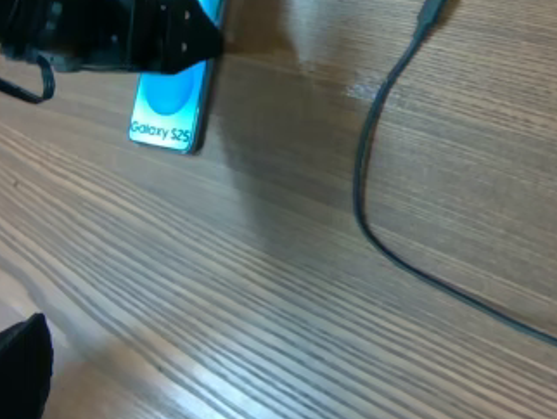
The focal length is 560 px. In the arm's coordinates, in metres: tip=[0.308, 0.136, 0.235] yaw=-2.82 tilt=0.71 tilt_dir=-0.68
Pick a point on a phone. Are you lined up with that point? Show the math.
Phone: at (172, 97)
Going straight down, the gripper lands at: (507, 271)
Offset right in the picture ≈ -0.239 m
Offset up in the picture ≈ 0.123 m
Picture right, in the arm's axes = (cos(yaw), sin(yaw)) = (cos(-2.82), sin(-2.82)) = (-0.949, -0.316)
Picture up, in the arm's axes = (-sin(yaw), cos(yaw)) = (0.316, -0.949)
Move = offset right · picture right + offset up · picture up = -0.239 · (-0.949, -0.316) + 0.123 · (0.316, -0.949) = (0.266, -0.041) m
New position = tip + move = (0.308, 0.136) + (0.266, -0.041) = (0.574, 0.095) m
Distance to move = √(0.266² + (-0.041)²) = 0.269 m
Lined up (within 0.02 m)? 0.269 ≥ 0.02, so no
